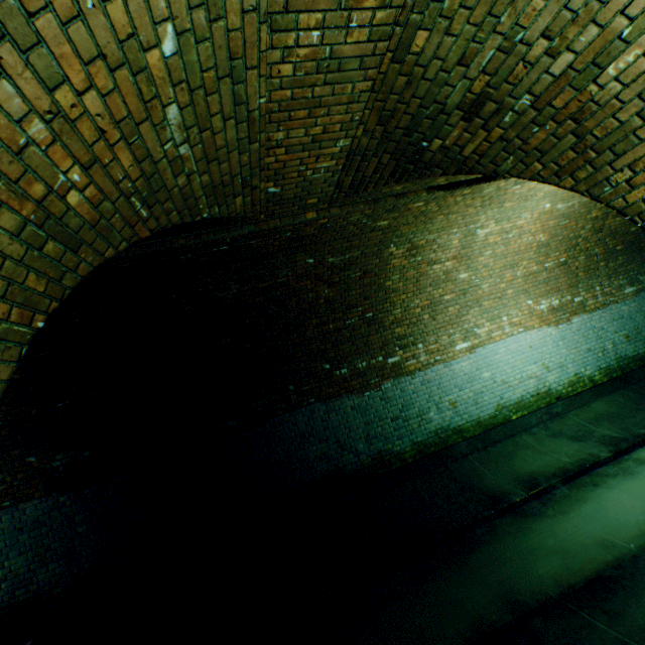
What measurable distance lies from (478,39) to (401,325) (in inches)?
197

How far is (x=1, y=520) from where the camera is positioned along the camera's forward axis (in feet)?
16.3

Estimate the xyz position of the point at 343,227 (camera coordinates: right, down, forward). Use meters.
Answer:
(0.29, -1.33, 4.50)

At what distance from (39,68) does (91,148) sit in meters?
0.41

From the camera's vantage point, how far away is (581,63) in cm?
206

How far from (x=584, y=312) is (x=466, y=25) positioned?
8005mm

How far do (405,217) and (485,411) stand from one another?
179 inches

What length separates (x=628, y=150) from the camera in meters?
2.30

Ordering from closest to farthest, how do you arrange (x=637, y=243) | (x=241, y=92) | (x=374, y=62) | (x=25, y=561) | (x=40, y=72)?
(x=40, y=72)
(x=241, y=92)
(x=374, y=62)
(x=25, y=561)
(x=637, y=243)

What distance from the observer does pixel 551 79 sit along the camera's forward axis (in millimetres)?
2195

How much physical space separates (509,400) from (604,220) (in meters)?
4.79

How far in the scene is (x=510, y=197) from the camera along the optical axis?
541 cm

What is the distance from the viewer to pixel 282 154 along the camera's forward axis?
2836mm

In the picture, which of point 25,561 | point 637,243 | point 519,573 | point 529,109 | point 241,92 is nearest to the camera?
point 241,92

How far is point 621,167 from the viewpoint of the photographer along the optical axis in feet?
7.86

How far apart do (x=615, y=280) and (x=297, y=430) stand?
857cm

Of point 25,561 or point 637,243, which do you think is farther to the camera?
point 637,243

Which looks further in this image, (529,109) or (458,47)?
(529,109)

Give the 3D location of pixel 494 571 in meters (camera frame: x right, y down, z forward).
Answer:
(2.09, 3.04, 3.93)

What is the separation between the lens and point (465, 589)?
12.5 ft

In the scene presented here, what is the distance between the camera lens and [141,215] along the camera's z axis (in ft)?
7.45

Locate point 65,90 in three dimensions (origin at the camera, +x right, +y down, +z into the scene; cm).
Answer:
(-108, -97, 135)

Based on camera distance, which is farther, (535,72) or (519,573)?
(519,573)
